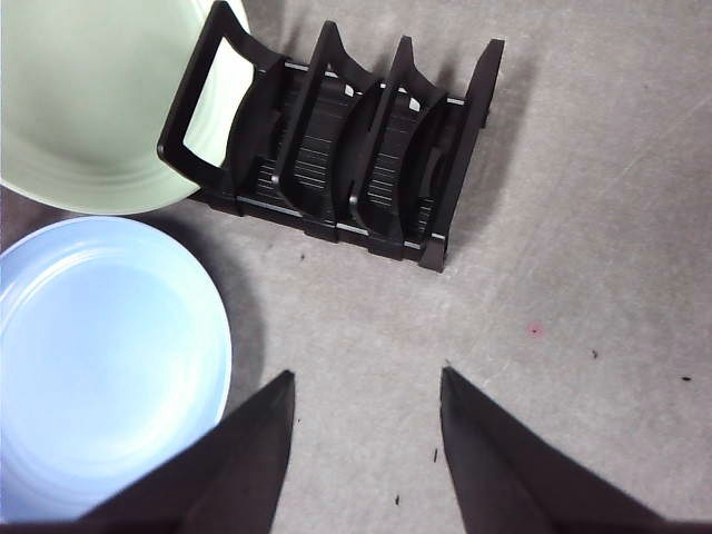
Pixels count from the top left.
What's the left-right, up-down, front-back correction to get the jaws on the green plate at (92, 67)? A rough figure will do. 171 millimetres to the left; 74 millimetres up; 236 millimetres forward
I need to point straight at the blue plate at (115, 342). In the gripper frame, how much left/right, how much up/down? 169 millimetres to the left; 99 millimetres down
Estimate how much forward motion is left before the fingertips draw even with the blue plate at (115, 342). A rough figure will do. ~194 millimetres
